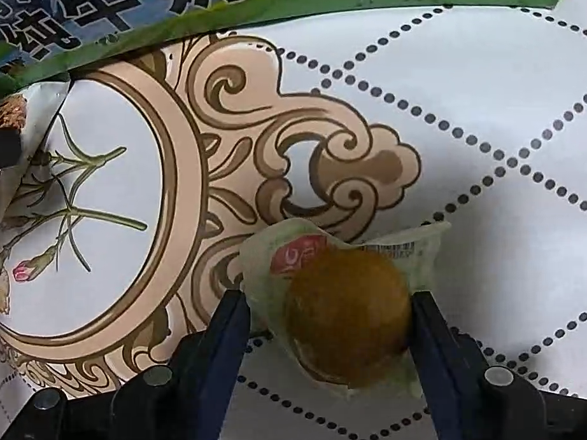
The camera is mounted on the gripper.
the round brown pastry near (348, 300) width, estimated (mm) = 33
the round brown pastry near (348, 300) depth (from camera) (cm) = 9.5
